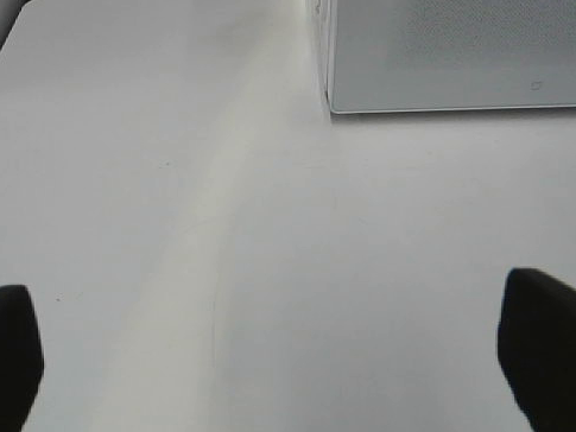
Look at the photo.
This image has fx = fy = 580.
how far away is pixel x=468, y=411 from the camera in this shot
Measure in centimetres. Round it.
Roughly 37 centimetres
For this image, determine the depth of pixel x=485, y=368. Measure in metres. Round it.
Roughly 0.39 metres
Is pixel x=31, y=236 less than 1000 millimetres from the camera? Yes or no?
Yes
